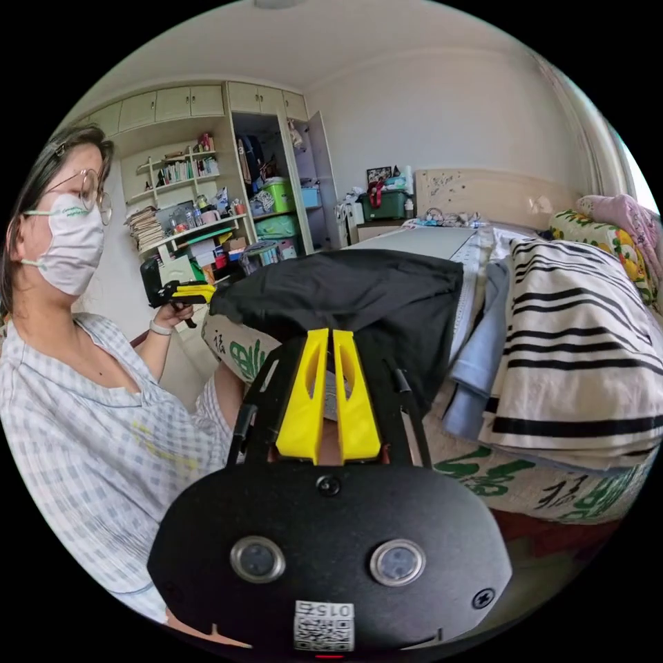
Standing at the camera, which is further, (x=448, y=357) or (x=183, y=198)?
(x=183, y=198)

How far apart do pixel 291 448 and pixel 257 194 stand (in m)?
2.952

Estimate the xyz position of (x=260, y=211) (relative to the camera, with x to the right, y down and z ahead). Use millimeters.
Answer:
(-933, -1631, 2149)

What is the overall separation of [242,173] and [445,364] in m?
2.804

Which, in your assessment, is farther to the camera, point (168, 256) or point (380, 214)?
point (380, 214)

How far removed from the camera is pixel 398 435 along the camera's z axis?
61mm

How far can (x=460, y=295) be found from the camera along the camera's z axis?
26.7 cm

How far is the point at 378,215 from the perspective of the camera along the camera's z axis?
2.149 metres

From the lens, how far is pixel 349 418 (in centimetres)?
6.8

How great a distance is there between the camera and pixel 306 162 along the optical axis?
7.828 ft

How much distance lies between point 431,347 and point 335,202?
3.161 meters

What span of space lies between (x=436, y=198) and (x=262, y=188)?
2.250m

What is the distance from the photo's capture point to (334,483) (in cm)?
4.6

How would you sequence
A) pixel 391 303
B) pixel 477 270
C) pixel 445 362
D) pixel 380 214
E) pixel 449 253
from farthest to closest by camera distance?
1. pixel 380 214
2. pixel 449 253
3. pixel 477 270
4. pixel 391 303
5. pixel 445 362

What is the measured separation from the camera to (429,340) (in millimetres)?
204

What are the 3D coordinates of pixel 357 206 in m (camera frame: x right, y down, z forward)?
(0.331, -1.641, 2.143)

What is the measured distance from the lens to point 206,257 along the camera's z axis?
201.5 centimetres

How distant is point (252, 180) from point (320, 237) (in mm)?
1544

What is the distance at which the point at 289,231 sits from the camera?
99.30 inches

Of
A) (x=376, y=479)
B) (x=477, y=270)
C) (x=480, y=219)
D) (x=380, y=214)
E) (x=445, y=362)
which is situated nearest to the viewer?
(x=376, y=479)

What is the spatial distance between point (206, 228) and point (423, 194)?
8.643 ft

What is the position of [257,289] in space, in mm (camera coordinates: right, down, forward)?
(-162, -104, 402)

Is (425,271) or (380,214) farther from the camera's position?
(380,214)
